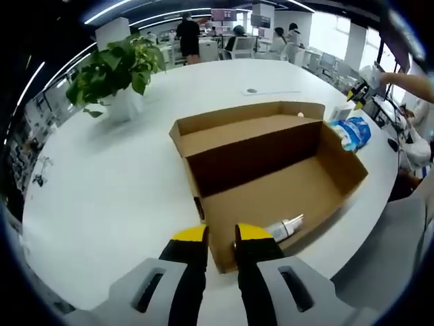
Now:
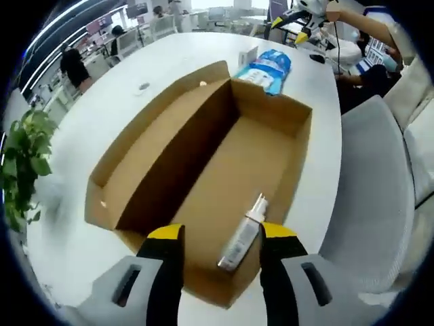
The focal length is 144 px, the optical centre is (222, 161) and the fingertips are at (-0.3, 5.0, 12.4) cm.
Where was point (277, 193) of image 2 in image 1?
[313, 221]
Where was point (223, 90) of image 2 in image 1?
[313, 126]
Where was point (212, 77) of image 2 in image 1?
[309, 113]
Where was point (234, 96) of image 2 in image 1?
[318, 136]
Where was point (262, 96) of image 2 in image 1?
[338, 145]
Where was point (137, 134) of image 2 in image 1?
[232, 120]
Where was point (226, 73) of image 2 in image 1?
[321, 116]
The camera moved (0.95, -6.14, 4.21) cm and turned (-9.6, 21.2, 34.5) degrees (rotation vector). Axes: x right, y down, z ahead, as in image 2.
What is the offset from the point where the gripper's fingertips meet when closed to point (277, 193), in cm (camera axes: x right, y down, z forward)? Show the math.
Same point in image 1: (313, 221)
Lens distortion: large, but it has little effect on this depth
Corrected for the turn = (313, 221) rotated by (9.6, -21.2, -34.5) degrees = (259, 152)
Disparity in y = 152 - 193 = -41 px
Pixels from centre = 152 - 161 = -9 px
Depth = (focal length * move down - pixels from centre * move ahead) / disparity = (144 * (-6.14) - (-9) * 4.21) / (-41) = (-884.16 - (-37.89)) / (-41) = -846.27 / (-41) = 20.6 cm
Right of the camera: about 8.5 cm
Down from the camera: about 4.8 cm
From the fingertips = (right, down, depth) - fingertips = (8.5, 4.8, 20.6) - (-0.3, 5.0, 12.4) = (8.8, -0.2, 8.2) cm
Between the fingers? no
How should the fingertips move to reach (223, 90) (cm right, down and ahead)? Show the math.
Same point in image 1: (313, 126)
Lens distortion: too large to triangulate
Depth by eye: about 22.2 cm
Right of the camera: about 0.2 cm
Down from the camera: about -12.0 cm
From the fingertips = (right, down, depth) - fingertips = (0.2, -12.0, 22.2) - (-0.3, 5.0, 12.4) = (0.5, -17.0, 9.8) cm
Between the fingers? no
